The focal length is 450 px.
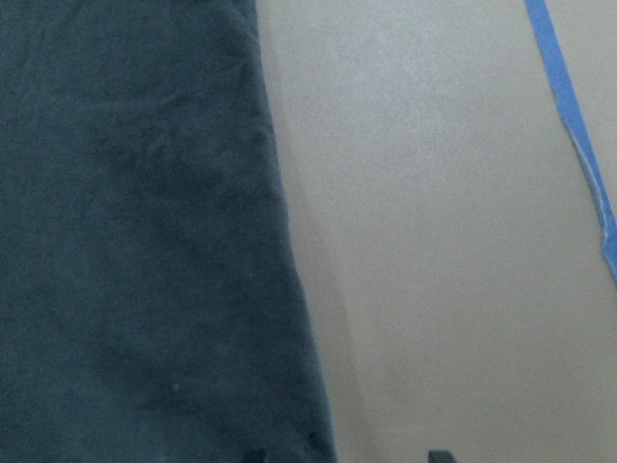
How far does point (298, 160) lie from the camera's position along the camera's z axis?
210 millimetres

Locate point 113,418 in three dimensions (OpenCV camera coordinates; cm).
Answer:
(-7.7, 7.3, 17.4)

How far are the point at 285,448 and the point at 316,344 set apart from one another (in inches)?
1.54

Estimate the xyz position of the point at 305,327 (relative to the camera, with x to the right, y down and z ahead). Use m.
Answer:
(-0.002, 0.038, 0.176)

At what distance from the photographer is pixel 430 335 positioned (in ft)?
0.585

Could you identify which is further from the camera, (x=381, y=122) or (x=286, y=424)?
(x=381, y=122)

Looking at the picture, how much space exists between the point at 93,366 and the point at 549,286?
18.8 centimetres

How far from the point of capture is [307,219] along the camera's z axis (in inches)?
7.88

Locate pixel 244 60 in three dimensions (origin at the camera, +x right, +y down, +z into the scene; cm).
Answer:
(-3.3, -8.7, 22.7)

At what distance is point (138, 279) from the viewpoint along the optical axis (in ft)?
0.636

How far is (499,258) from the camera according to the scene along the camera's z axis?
0.607 feet

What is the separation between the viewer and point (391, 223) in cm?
19.5

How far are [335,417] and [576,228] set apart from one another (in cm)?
12.5

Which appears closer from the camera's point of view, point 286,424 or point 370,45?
point 286,424

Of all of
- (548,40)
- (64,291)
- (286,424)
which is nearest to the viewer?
(286,424)

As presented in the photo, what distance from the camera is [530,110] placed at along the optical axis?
0.206 m

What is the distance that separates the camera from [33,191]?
21.5 cm

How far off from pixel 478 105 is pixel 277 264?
0.396 ft

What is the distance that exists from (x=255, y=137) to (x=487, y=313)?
5.01 inches

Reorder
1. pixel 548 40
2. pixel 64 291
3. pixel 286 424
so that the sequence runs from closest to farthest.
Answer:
pixel 286 424 → pixel 64 291 → pixel 548 40

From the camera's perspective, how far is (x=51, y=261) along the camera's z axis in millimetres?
201

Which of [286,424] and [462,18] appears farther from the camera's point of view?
[462,18]

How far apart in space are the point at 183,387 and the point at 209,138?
0.370 ft
